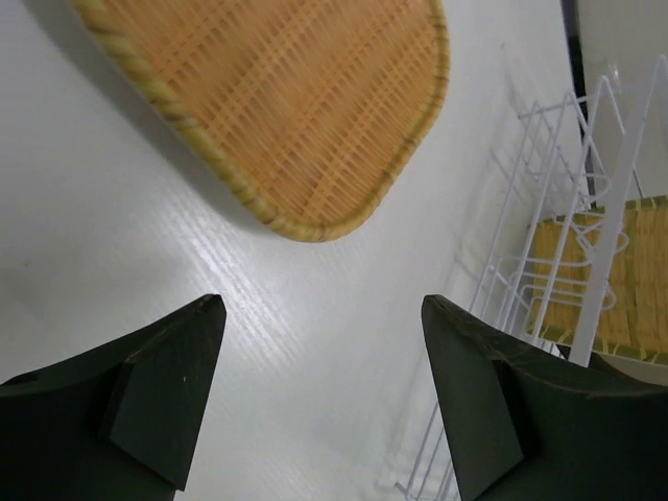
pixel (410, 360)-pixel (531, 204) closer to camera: pixel (410, 360)
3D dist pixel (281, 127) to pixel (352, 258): 96 millimetres
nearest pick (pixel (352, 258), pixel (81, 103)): pixel (81, 103)
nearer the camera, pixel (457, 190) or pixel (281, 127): pixel (281, 127)
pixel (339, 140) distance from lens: 234 millimetres
